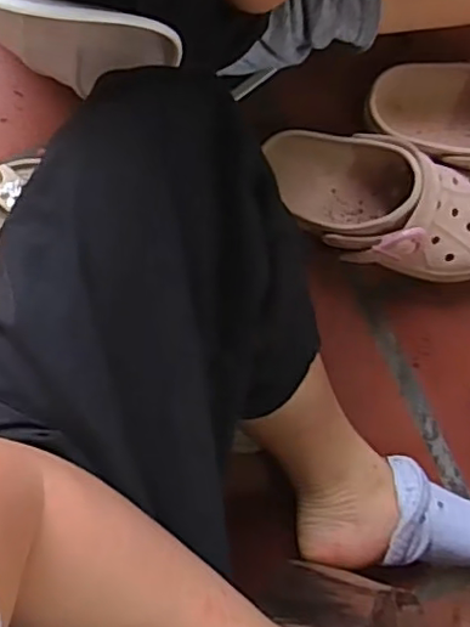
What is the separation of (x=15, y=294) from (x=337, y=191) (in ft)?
1.18

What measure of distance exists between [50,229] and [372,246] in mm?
317

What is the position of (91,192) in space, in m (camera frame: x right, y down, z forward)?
(-0.081, -0.068, 0.381)

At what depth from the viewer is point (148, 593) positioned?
364 mm

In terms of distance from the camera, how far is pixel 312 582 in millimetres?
578

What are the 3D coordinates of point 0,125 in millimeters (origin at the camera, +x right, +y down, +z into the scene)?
(-230, -184, 653)

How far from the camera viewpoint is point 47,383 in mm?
397

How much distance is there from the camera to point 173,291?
1.304ft

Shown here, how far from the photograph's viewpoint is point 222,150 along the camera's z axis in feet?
1.32

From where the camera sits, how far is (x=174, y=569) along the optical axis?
38.5 cm

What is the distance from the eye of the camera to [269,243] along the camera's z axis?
42.3cm

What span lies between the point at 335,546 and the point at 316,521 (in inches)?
0.98

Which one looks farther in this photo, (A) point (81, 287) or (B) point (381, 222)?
(B) point (381, 222)

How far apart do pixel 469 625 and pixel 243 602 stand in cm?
23.4

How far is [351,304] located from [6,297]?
363 mm

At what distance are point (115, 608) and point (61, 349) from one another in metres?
0.14

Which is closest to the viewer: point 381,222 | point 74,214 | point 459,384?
point 74,214

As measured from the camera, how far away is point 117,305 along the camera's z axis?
389 millimetres

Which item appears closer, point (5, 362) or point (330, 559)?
point (5, 362)

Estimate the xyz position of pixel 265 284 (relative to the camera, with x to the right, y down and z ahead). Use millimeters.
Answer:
(17, -19, 432)

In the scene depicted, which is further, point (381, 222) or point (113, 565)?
point (381, 222)

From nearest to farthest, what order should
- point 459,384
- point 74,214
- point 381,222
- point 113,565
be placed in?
point 113,565
point 74,214
point 381,222
point 459,384

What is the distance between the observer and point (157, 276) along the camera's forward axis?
0.39 m
